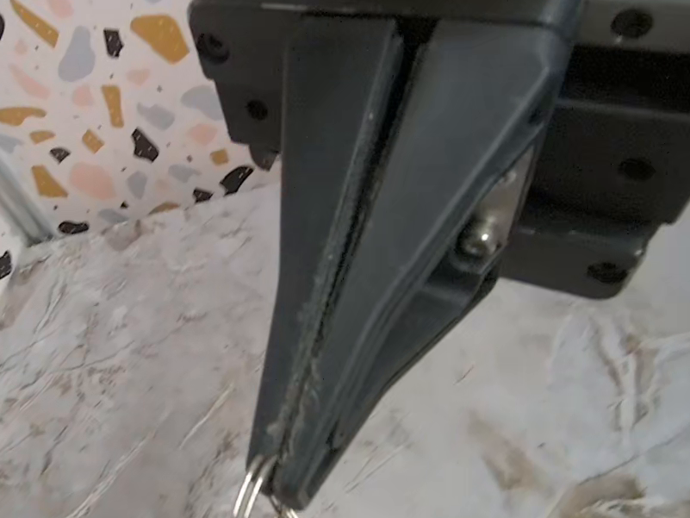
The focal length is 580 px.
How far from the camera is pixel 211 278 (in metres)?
0.567

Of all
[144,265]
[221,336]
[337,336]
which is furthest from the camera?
[144,265]

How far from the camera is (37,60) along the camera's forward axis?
23.87 inches

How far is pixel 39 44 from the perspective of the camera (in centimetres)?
59.6

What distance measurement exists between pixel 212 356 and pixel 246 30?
15.90 inches

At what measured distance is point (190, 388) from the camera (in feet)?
1.565

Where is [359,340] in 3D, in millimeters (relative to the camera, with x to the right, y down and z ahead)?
(2, 13, 100)

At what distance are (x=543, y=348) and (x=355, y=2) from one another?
362 millimetres

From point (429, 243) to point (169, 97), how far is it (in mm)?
606

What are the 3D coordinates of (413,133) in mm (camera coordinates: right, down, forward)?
(10, -18, 105)

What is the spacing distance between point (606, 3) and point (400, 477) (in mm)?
324

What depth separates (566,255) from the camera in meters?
0.147

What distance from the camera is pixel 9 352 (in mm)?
565

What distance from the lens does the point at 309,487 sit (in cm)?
10.1

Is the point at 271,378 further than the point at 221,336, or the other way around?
the point at 221,336

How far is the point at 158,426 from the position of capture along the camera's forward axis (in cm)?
45.7

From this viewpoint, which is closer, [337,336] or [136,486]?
[337,336]
